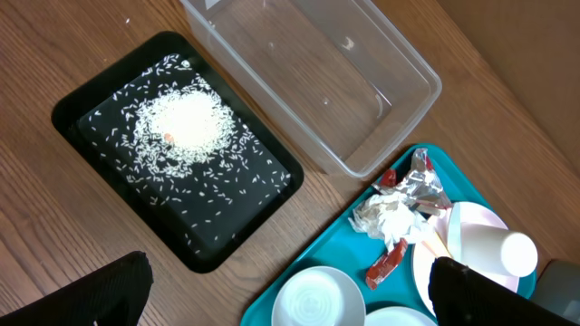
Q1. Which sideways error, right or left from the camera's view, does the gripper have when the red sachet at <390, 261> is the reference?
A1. Left.

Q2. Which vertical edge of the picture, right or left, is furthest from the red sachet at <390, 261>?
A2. Left.

